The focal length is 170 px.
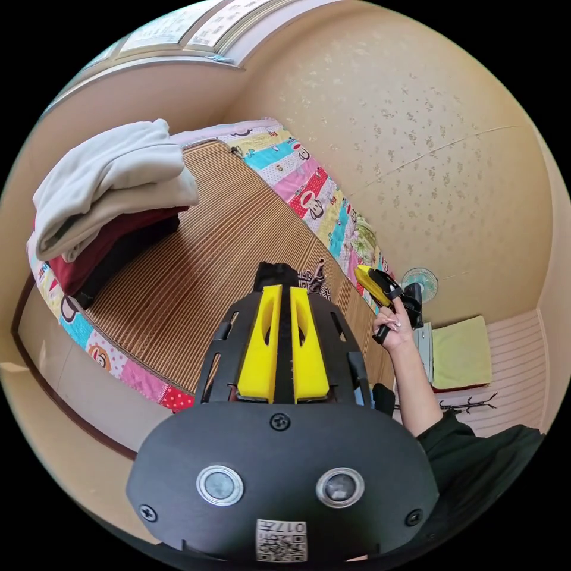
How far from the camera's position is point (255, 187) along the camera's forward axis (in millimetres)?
655

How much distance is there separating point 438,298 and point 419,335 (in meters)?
0.621

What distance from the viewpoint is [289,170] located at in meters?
0.868

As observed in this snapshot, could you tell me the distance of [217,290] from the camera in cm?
46.6

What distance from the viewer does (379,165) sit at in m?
0.968

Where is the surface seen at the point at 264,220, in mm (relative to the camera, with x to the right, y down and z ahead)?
(-100, -293, 646)

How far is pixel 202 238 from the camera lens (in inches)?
18.31

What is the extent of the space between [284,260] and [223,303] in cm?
30.4

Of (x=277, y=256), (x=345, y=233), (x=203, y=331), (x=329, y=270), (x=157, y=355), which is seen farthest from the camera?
(x=345, y=233)

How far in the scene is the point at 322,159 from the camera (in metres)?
1.116

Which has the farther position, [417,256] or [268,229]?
[417,256]

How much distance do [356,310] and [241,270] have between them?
745 millimetres

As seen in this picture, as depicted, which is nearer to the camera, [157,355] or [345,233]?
[157,355]

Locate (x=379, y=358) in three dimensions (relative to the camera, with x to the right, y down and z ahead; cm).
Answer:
(66.5, 48.3, 106.4)

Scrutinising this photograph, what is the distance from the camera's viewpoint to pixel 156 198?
0.195 meters

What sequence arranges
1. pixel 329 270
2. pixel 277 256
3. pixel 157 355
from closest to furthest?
pixel 157 355 < pixel 277 256 < pixel 329 270

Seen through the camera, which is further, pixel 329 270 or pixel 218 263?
pixel 329 270

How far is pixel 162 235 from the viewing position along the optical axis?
36.7cm

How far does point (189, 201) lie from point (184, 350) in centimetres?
35.0

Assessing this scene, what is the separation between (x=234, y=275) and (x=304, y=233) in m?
0.444

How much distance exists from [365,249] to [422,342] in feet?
5.807

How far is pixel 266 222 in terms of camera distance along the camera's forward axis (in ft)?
2.135

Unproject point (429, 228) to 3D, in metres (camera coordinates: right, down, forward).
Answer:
(1.297, -0.588, 1.147)
